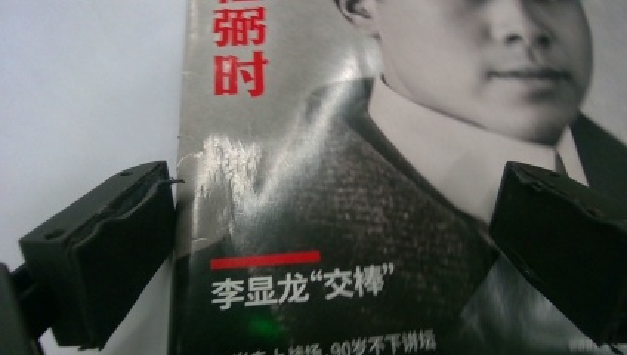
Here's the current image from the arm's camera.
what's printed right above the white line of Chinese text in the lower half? a short red bar
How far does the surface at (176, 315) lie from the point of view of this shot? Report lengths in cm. Its depth is about 8.5 cm.
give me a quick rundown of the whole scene Two black gripper fingers sit on either side of a glossy magazine or book lying on a pale surface. Its front has a black-and-white portrait of a person in a dark jacket, cropped at the top, along with red and white Chinese text. Light is glaring off the glossy paper.
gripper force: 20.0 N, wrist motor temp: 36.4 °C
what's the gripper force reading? The gripper force reads 20.0 N.
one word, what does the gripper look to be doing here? Grasping
